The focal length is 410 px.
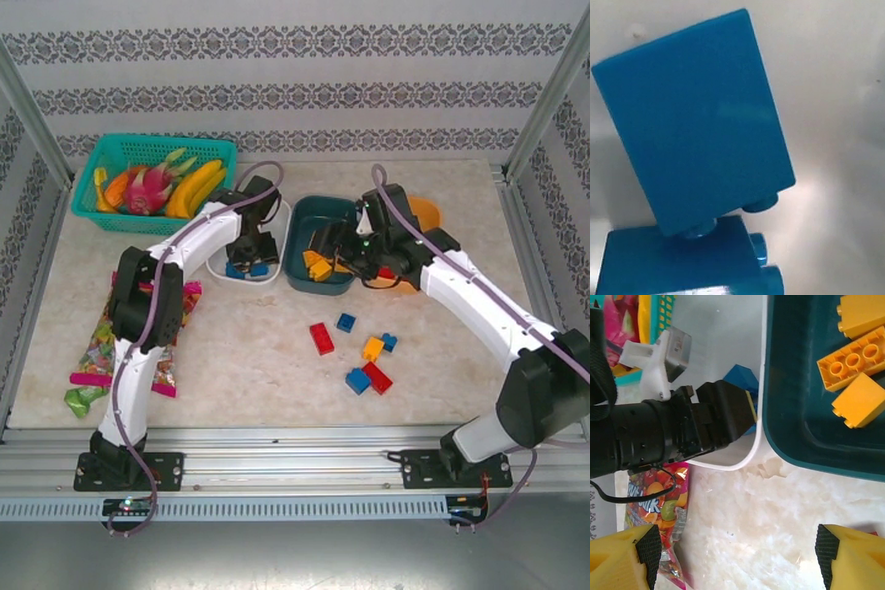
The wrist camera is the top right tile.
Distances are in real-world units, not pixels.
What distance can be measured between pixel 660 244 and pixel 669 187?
0.026 m

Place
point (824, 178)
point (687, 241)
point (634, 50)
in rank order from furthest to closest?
point (824, 178), point (687, 241), point (634, 50)

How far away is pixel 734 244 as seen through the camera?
104 millimetres

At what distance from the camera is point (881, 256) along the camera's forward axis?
107 mm

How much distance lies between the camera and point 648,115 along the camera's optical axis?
0.082 m

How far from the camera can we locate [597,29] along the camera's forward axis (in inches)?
4.15

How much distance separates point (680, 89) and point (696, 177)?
1.9 centimetres

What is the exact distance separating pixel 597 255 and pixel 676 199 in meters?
0.047

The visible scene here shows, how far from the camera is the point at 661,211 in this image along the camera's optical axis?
8.8 centimetres

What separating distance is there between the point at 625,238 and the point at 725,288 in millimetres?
35

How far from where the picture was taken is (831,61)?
0.121 meters

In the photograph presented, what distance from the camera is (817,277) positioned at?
0.128 m

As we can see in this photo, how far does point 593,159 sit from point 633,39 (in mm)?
34

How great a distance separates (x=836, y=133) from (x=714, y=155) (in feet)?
0.167

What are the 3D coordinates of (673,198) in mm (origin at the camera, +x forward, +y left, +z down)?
(88, 14, 11)

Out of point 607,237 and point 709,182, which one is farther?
point 607,237

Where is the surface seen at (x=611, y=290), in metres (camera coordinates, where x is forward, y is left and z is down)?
(0.086, 0.028, 0.032)

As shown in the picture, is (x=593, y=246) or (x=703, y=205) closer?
(x=703, y=205)

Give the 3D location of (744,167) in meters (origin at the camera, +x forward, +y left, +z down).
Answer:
(0.090, -0.001, 0.005)

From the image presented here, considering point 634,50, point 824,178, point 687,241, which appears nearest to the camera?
point 634,50

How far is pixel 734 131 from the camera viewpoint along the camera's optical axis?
87 mm

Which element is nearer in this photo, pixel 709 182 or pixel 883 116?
pixel 709 182

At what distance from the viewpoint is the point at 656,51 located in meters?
0.080
